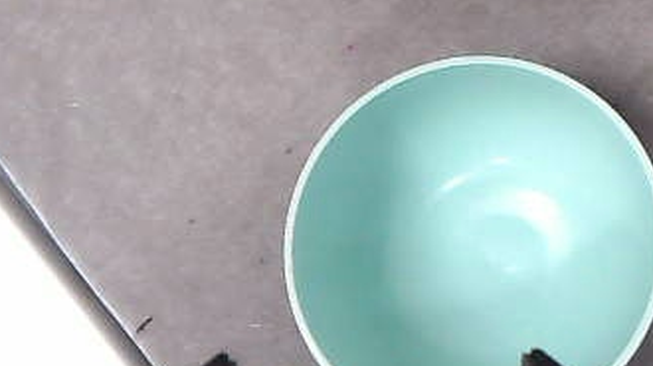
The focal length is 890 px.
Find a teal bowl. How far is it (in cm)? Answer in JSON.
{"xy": [479, 210], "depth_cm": 33.3}
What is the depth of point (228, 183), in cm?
36.8
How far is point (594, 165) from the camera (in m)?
0.31
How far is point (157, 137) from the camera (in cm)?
38.3
